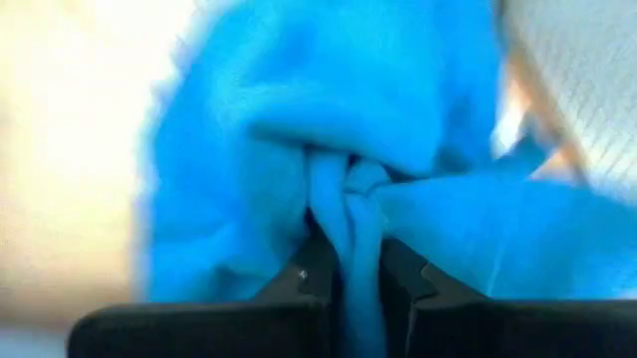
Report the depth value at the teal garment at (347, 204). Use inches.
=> 3.9 inches
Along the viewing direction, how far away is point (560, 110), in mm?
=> 145 millimeters
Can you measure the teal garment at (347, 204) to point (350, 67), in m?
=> 0.048 meters
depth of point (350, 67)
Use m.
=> 0.111 meters
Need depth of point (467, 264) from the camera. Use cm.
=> 11.5 centimeters
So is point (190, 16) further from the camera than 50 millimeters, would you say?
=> yes
